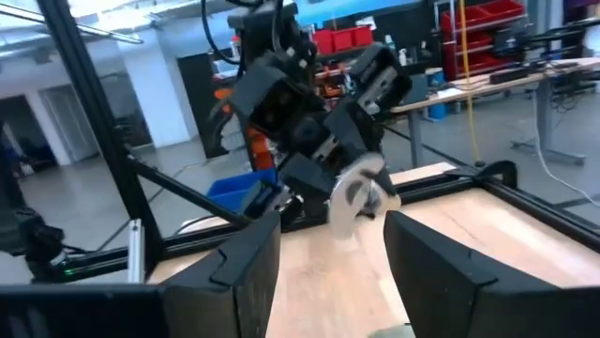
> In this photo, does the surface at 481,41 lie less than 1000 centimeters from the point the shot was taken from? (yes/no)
Yes
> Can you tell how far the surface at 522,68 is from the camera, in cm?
I'd estimate 229.6 centimeters.
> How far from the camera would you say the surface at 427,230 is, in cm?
It's 8.7 centimeters away.
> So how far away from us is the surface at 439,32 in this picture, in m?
The surface at 439,32 sits about 4.504 meters away.
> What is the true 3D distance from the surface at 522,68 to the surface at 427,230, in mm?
Best guess: 2880 millimeters.
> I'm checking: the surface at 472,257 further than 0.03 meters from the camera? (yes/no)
Yes
